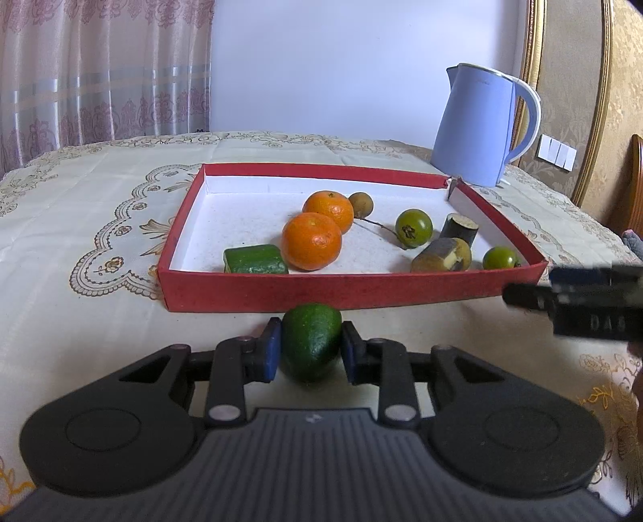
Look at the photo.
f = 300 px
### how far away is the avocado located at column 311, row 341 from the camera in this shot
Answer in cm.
13.3 cm.

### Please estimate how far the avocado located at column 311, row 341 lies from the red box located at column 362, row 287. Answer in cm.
5.7 cm.

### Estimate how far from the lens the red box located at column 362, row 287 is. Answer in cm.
17.7 cm.

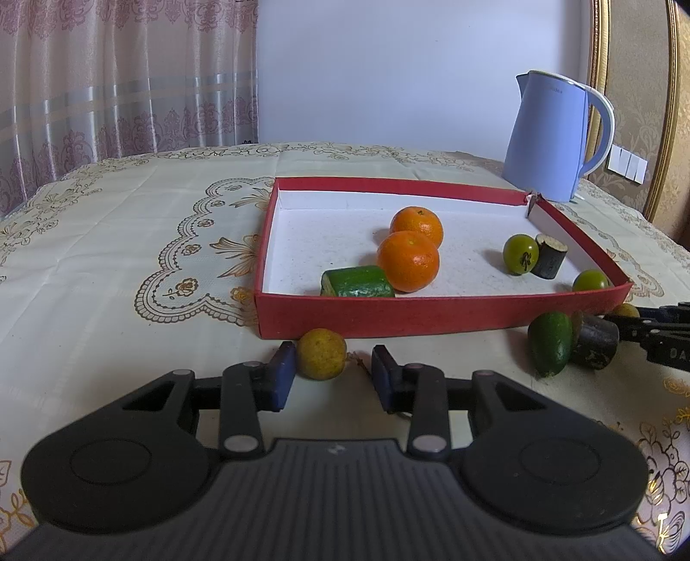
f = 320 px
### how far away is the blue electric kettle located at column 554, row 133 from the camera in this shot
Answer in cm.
42.1 cm.

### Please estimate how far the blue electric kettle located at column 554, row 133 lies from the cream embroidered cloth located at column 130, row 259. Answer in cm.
62.7 cm.

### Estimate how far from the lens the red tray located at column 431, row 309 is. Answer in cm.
17.2 cm.

